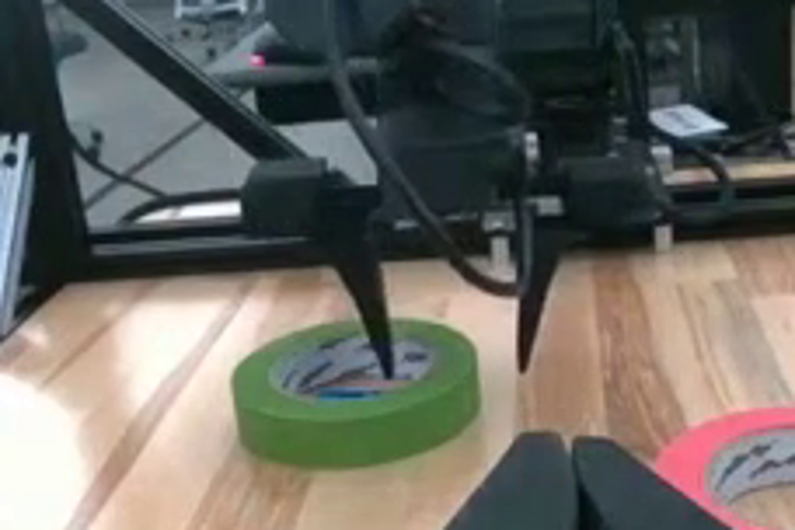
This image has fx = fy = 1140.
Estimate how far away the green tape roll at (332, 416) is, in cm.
53.7
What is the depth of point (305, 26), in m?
0.443
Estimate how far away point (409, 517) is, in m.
0.460
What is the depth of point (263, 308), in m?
0.707
